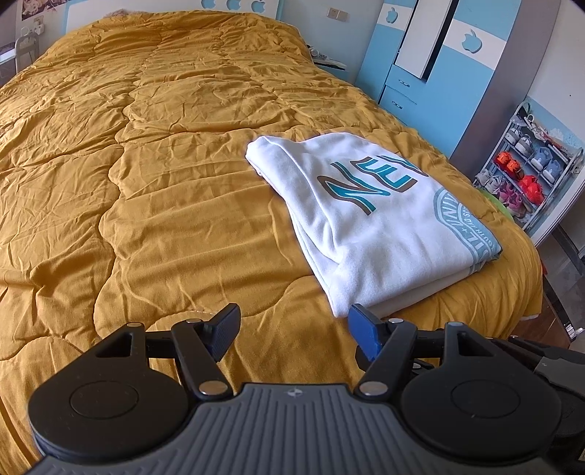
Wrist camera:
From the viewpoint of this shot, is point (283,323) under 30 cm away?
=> Yep
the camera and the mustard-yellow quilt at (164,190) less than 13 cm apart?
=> Nope
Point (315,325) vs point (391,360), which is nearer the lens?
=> point (391,360)
